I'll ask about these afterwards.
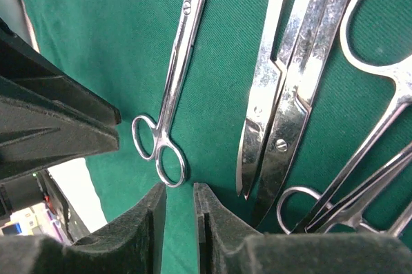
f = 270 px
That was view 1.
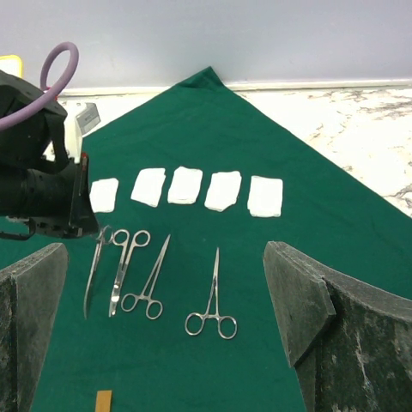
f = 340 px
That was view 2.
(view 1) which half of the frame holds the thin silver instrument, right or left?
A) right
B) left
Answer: A
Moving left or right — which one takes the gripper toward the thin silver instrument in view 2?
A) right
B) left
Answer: B
